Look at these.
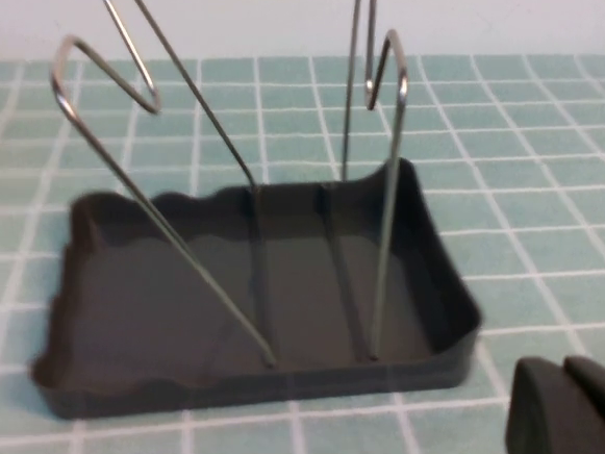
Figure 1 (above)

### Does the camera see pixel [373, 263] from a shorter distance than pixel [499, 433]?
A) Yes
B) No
B) No

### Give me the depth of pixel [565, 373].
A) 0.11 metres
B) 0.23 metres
A) 0.11 metres

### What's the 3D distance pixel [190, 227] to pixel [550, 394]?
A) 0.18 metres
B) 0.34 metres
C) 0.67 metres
B) 0.34 metres

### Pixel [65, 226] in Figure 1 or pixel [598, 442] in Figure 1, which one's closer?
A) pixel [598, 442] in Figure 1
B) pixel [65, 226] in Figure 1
A) pixel [598, 442] in Figure 1

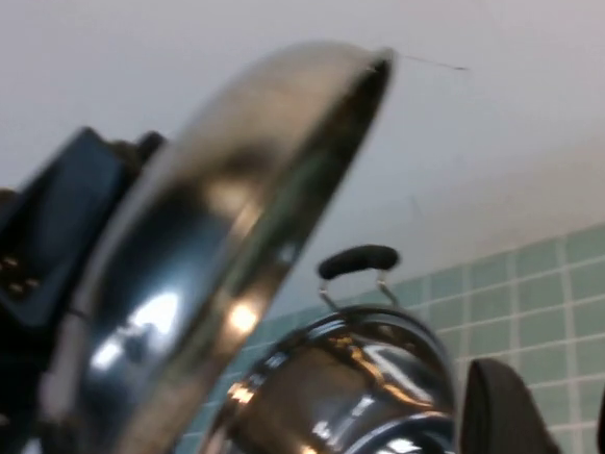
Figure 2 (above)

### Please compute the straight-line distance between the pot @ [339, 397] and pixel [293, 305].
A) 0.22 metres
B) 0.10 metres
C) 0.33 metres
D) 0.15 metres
A) 0.22 metres

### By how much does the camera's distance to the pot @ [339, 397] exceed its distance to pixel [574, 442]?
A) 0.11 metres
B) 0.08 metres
B) 0.08 metres

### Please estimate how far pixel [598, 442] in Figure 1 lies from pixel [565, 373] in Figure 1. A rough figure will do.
0.02 metres

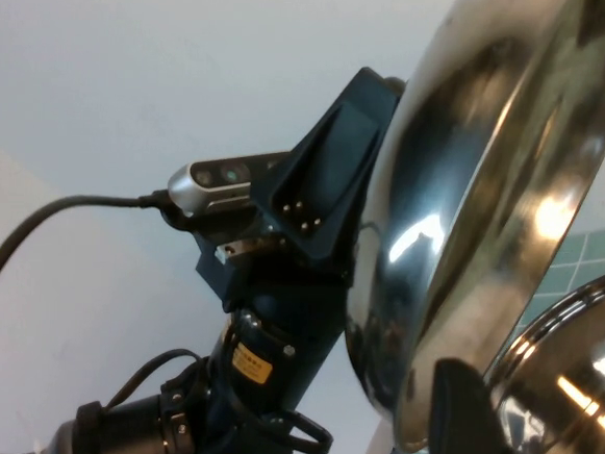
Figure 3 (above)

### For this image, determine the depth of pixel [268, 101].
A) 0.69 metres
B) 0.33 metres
A) 0.69 metres

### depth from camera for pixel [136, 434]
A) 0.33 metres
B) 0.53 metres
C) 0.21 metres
A) 0.33 metres

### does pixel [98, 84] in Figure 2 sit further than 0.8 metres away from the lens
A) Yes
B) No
B) No

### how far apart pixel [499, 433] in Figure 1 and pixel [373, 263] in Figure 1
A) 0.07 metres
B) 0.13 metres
B) 0.13 metres

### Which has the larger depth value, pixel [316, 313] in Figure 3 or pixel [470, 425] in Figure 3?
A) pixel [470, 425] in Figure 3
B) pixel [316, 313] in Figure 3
B) pixel [316, 313] in Figure 3

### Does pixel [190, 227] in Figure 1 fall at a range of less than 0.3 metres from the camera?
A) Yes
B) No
B) No

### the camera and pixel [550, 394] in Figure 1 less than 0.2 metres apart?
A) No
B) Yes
B) Yes

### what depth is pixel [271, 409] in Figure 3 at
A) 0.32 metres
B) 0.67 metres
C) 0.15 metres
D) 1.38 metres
A) 0.32 metres

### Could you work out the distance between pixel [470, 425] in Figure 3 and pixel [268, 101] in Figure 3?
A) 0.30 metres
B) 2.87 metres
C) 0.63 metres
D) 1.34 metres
C) 0.63 metres

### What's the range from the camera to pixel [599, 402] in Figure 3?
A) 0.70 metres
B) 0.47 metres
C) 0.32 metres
B) 0.47 metres

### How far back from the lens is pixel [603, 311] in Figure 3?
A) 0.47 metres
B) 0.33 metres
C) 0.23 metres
A) 0.47 metres

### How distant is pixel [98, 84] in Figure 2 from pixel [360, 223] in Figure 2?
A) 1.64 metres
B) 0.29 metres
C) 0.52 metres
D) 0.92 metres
B) 0.29 metres

